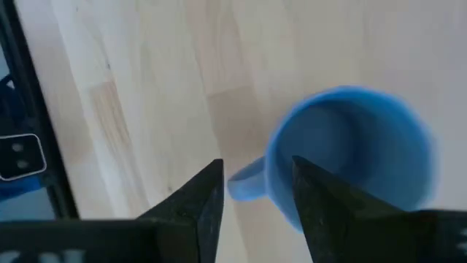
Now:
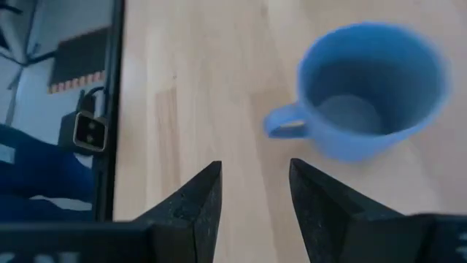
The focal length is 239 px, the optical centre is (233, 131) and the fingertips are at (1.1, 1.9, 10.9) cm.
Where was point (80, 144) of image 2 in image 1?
[13, 178]
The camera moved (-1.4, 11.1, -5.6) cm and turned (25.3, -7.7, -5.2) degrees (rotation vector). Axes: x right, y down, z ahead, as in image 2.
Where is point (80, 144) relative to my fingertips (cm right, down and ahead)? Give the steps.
Match in image 1: (13, 178)
Lens distortion: small
With the camera's turn undone = (13, 178) rotated by (-25.3, 7.7, 5.2) degrees = (26, 271)
Disparity in y = 271 - 144 = 127 px
Pixels from centre = 271 - 131 = 140 px
Depth = (focal length * move down - pixels from centre * move ahead) / disparity = (239 * 11.1 - 140 * (-5.6)) / 127 = (2652.9 - (-784)) / 127 = 3436.9 / 127 = 27.1 cm
Right of the camera ≈ -17.6 cm
Down from the camera ≈ 1.4 cm
Offset = (right, down, depth) - fingertips = (-17.6, 1.4, 27.1) - (1.1, 1.9, 10.9) = (-18.7, -0.5, 16.2) cm
Between the fingers? no
